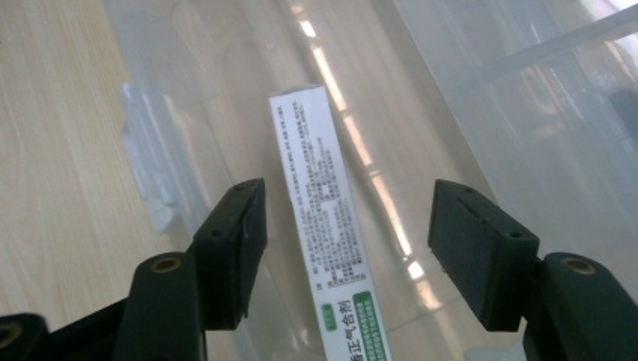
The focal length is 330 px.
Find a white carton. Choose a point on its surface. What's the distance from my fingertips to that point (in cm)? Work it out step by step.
Where the fingertips would meet: at (344, 199), depth ≈ 11.2 cm
White carton: at (324, 218), depth ≈ 14.5 cm
Forward = object depth - fingertip depth = 14.5 - 11.2 = 3.3 cm
Right of the fingertips ≈ -0.6 cm
Down from the fingertips ≈ 1.1 cm
Straight-line distance = √(forward² + right² + down²) = √(3.3² + (-0.6)² + 1.1²) = 3.5 cm
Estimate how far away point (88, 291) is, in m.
0.234
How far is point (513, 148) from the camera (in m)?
0.250
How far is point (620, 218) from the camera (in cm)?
24.4
